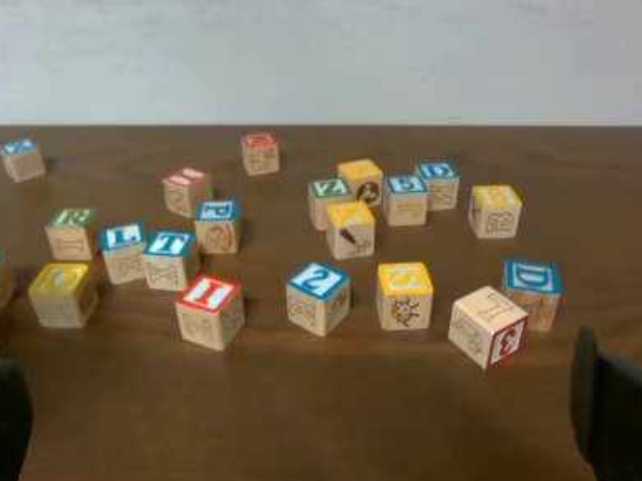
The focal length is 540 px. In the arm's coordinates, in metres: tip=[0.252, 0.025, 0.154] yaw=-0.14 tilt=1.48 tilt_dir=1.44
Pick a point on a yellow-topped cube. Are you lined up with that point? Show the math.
Yellow-topped cube: pixel (403, 284)
Going straight down, the gripper lands: below the image
Offset right in the image ≈ 0.055 m
Offset up in the image ≈ 0.196 m
Image right, in the arm's axes = (cos(yaw), sin(yaw)) = (cos(-0.14), sin(-0.14)) = (0.990, -0.140)
Image up, in the arm's axes = (-sin(yaw), cos(yaw)) = (0.140, 0.990)
Move = offset right × image right + offset up × image up = 0.055 × (0.990, -0.140) + 0.196 × (0.140, 0.990) = (0.082, 0.186) m
New position = tip + move = (0.252, 0.025) + (0.082, 0.186) = (0.334, 0.211) m
Length of the move = √(0.082² + 0.186²) = 0.203 m
Lined up (within 0.02 m)? 0.203 ≥ 0.02, so no
